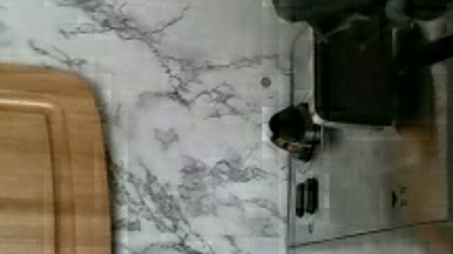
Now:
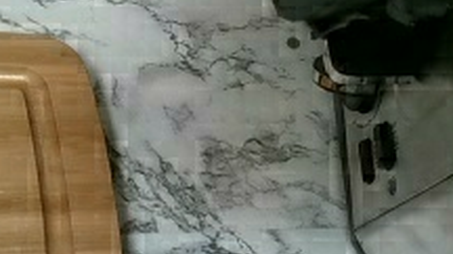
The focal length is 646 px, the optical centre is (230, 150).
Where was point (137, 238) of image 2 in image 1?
[124, 233]
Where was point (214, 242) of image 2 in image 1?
[183, 241]
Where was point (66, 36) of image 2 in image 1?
[82, 65]
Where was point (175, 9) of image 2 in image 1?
[173, 46]
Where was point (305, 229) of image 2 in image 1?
[255, 237]
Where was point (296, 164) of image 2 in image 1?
[255, 184]
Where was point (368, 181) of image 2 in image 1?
[299, 215]
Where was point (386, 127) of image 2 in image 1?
[314, 181]
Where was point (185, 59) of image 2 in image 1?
[176, 90]
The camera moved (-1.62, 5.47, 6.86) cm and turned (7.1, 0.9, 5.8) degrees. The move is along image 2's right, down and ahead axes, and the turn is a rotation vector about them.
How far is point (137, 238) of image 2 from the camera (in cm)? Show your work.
Match in image 1: (124, 233)
Lens distortion: small
Corrected for the turn = (124, 233) rotated by (-7.1, -0.9, -5.8) degrees = (124, 328)
Parallax in y = 328 - 238 = 90 px
Pixels from centre = 328 - 150 = 178 px
Depth = (focal length * move down - pixels from centre * move ahead) / parallax = (646 * 5.47 - 178 * 6.86) / 90 = (3533.62 - 1221.08) / 90 = 2312.54 / 90 = 25.7 cm
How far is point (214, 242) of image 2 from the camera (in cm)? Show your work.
Match in image 1: (183, 241)
Lens distortion: small
Corrected for the turn = (183, 241) rotated by (-7.1, -0.9, -5.8) degrees = (185, 330)
Parallax in y = 330 - 242 = 88 px
Pixels from centre = 330 - 150 = 180 px
Depth = (focal length * move down - pixels from centre * move ahead) / parallax = (646 * 5.47 - 180 * 6.86) / 88 = (3533.62 - 1234.8) / 88 = 2298.82 / 88 = 26.1 cm
